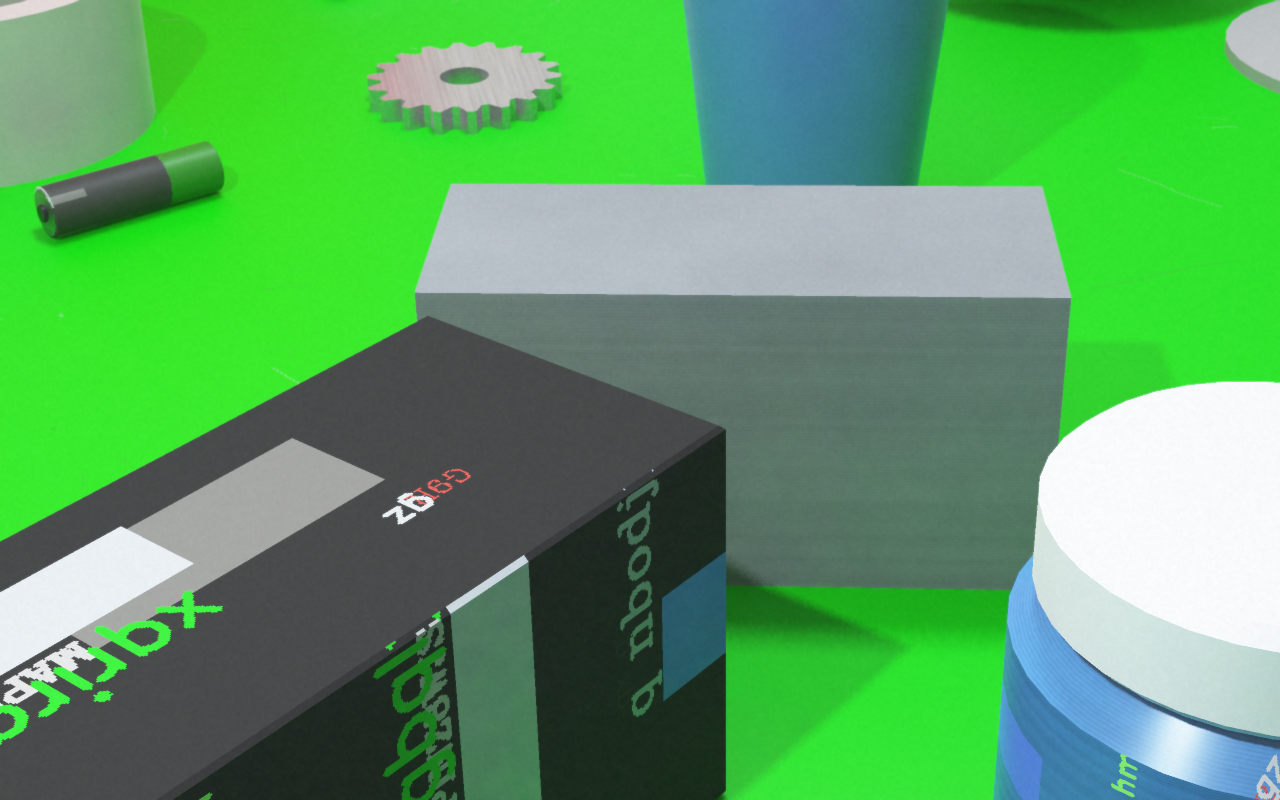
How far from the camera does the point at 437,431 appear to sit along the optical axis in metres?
0.332

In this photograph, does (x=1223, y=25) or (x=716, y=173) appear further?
(x=1223, y=25)

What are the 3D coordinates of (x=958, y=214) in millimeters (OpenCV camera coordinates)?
(63, -37, 420)

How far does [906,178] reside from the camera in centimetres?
54.5

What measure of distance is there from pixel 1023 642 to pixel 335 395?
131 millimetres

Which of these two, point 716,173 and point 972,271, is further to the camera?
point 716,173

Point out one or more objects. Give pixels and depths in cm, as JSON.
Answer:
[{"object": "block", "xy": [801, 351], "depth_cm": 39.6}, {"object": "gear", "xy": [464, 88], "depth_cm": 64.4}]

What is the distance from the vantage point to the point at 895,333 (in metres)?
0.393

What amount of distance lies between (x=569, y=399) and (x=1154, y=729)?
127mm

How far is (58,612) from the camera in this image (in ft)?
0.954

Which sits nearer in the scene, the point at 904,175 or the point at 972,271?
the point at 972,271

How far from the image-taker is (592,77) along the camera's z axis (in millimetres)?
670

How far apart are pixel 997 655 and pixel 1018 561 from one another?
0.023 meters

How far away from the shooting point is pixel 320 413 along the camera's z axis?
1.106 feet

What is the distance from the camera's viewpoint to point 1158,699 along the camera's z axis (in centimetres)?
23.7

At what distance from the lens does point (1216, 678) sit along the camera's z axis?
0.232 metres

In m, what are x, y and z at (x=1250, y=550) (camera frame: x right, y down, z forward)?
(0.069, 0.017, 0.240)

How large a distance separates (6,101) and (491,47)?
155 millimetres
